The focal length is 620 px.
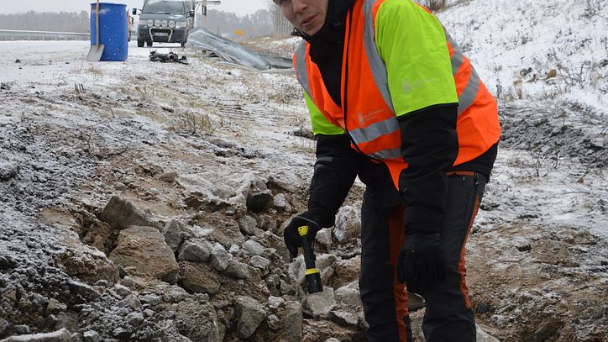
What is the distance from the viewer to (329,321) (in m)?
3.03

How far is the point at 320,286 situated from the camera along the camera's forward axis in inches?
95.7

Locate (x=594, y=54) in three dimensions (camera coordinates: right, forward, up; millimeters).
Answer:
(4272, 9158, 1717)

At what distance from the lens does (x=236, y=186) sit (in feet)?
13.3

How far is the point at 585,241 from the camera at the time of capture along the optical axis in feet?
11.5

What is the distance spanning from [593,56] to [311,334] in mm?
7825

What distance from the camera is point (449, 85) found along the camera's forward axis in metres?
1.82

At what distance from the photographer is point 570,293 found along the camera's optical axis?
9.80 ft

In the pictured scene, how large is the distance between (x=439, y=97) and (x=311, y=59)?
59 cm

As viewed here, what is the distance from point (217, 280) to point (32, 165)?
4.37ft

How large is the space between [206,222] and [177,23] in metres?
18.0

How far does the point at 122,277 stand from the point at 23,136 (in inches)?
66.0

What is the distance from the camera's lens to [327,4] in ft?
6.86

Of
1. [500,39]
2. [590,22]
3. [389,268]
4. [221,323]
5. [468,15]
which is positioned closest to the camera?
[389,268]

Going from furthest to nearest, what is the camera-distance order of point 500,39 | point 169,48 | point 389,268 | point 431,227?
point 169,48, point 500,39, point 389,268, point 431,227

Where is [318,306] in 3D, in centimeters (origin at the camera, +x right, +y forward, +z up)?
(7, 311, -67)

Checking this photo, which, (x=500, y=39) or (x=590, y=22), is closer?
(x=590, y=22)

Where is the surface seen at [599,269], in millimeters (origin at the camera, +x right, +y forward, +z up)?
(1483, 3176, -492)

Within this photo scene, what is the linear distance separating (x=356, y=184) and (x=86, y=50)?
15573mm

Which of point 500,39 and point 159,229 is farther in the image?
point 500,39

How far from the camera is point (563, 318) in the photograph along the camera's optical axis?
2.82m

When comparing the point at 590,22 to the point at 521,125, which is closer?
the point at 521,125

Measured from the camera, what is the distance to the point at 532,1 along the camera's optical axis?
14.5m
